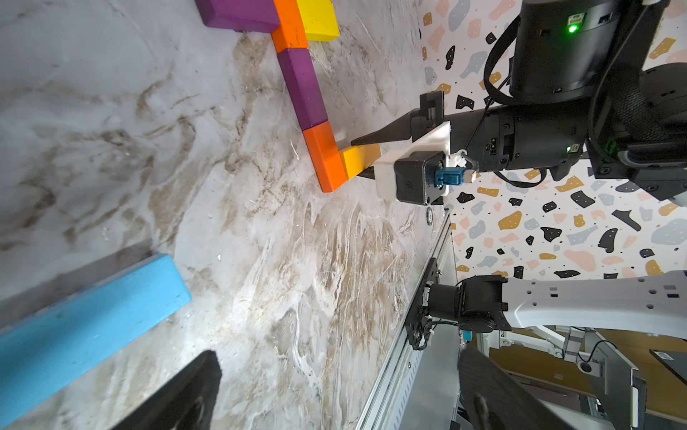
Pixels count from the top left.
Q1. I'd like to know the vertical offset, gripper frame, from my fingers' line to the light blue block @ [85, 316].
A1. Just 0.9 cm up.

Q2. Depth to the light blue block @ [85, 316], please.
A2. Around 10.2 cm.

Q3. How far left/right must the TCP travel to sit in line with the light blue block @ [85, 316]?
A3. My estimate is 10.8 cm to the left.

